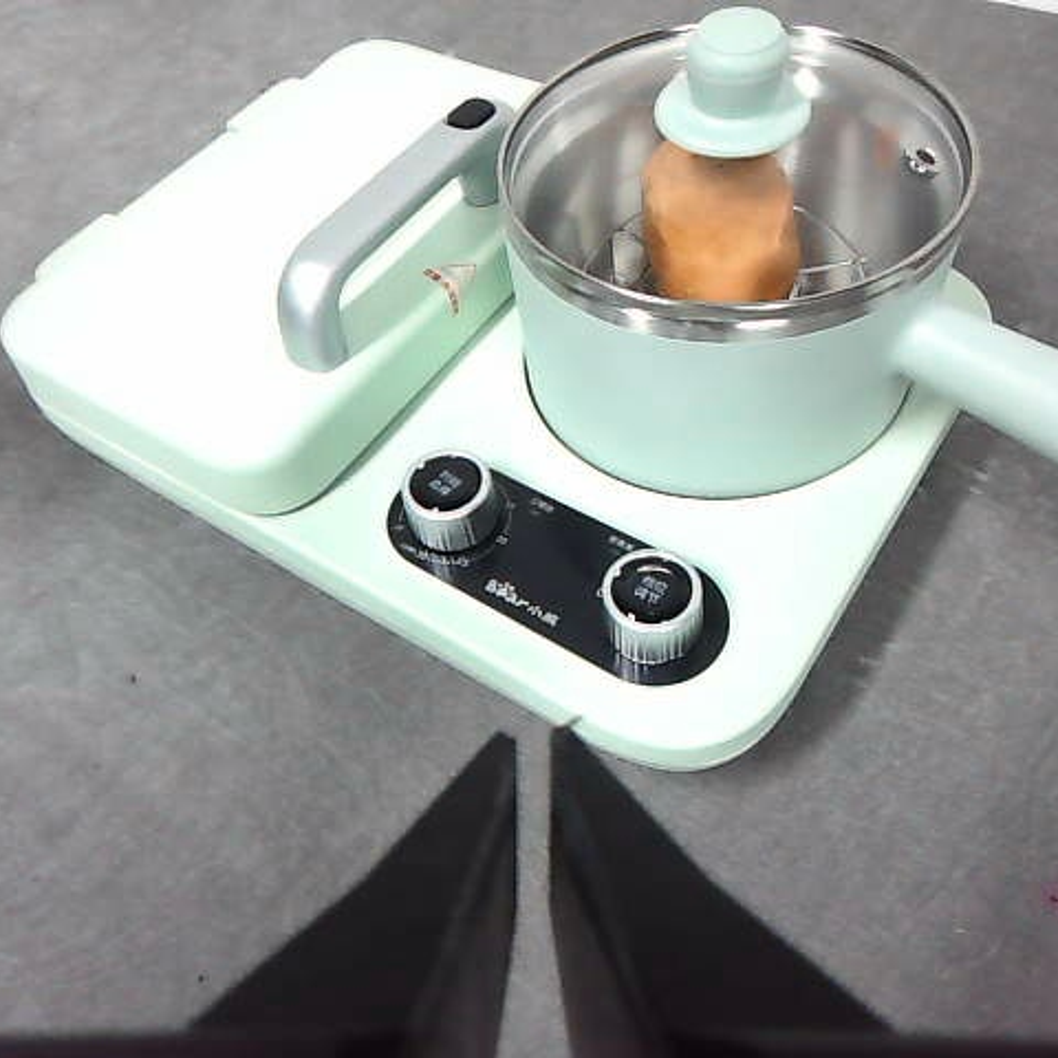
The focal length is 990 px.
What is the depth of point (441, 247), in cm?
40.5
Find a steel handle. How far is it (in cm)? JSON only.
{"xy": [369, 230], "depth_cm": 36.3}
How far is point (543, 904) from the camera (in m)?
0.339
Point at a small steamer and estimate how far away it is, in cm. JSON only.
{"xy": [732, 375], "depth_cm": 31.1}
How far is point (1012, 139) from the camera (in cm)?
55.3
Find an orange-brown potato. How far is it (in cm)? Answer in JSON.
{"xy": [719, 221], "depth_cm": 33.1}
